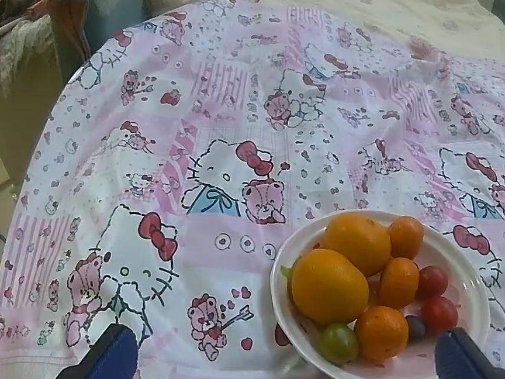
Which way does the green fruit at (336, 343) travel if it's shoved inward, toward the photo's middle, right or left? -> Left
Of the two ends of the x-interval covering the green fruit at (336, 343) and the small red tomato at (440, 314), which, left or right, is set by the green fruit at (336, 343)? -> Left
